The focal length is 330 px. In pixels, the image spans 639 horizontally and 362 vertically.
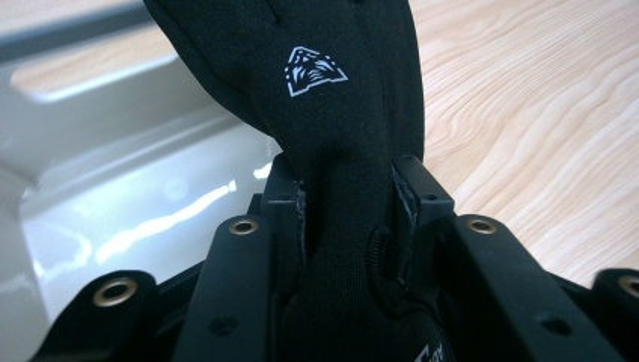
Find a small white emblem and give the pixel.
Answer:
[314, 71]

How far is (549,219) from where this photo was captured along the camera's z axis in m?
0.242

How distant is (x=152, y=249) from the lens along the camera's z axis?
20.7cm

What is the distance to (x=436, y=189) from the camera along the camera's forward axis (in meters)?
0.086

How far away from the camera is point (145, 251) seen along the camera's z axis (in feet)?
0.678

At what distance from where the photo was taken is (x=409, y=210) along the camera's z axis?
0.086 m

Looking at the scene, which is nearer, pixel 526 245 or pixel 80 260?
pixel 80 260

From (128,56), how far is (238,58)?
0.206m

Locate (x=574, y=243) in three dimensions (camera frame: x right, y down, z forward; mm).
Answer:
(187, 46, 237)

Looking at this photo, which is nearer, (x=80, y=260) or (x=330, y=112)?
(x=330, y=112)

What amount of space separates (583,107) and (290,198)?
0.329m

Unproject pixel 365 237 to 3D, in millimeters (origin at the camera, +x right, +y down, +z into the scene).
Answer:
(12, 15, 86)

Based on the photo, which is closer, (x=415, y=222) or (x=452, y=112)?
(x=415, y=222)

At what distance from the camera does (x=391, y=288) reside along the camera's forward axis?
0.289ft

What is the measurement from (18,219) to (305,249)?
22.0 cm

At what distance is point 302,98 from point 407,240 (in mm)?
48

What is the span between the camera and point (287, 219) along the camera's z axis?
0.273ft

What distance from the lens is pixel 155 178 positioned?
0.224 m
